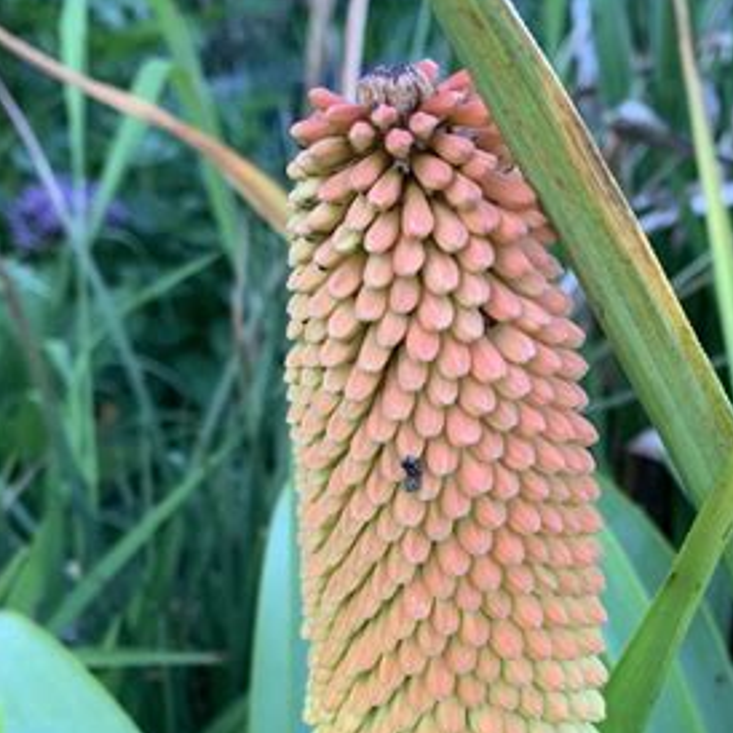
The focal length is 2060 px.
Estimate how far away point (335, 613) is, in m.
0.418
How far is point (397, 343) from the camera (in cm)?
38.9
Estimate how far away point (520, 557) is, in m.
0.397
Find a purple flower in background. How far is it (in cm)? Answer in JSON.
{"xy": [46, 215], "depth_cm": 103.3}
